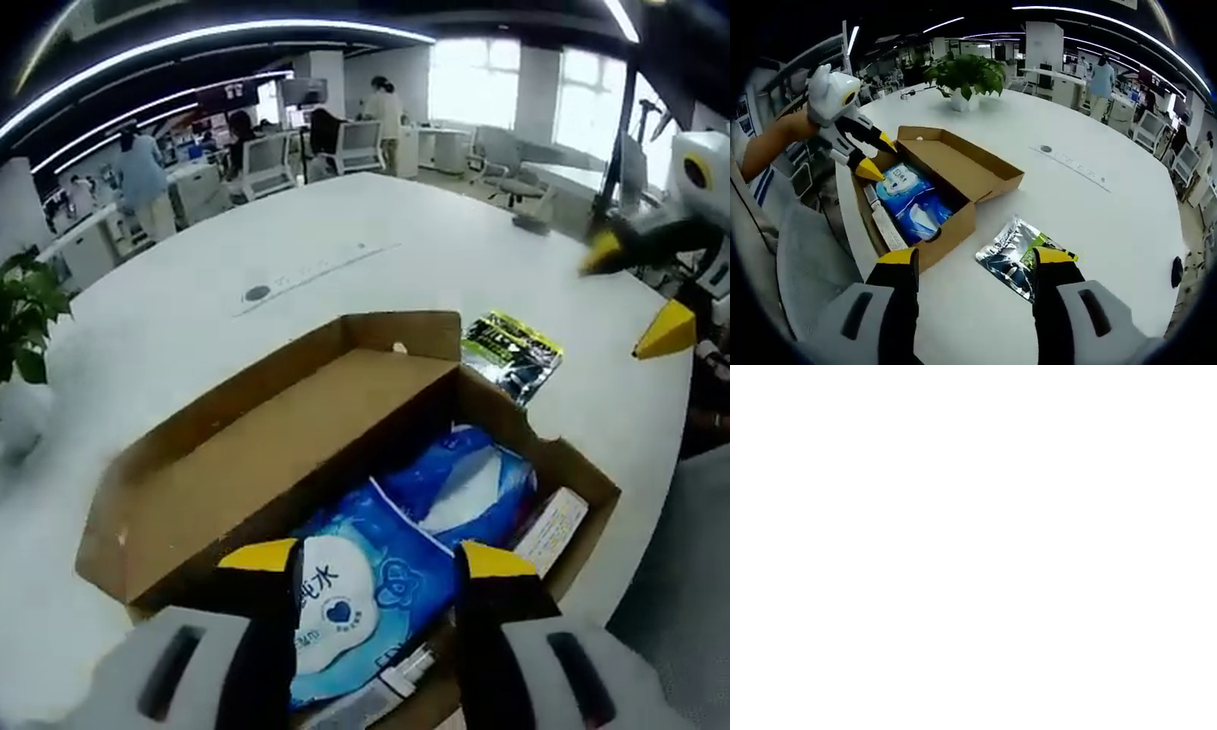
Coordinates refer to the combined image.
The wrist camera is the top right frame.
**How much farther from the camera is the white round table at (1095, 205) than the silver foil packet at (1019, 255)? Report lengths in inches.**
Approximately 2.3 inches.

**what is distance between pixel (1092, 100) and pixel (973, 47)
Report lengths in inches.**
That's roughly 193.0 inches.

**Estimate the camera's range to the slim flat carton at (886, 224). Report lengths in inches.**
About 9.2 inches from the camera.

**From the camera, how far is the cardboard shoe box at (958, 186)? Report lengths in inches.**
Its depth is about 10.3 inches.

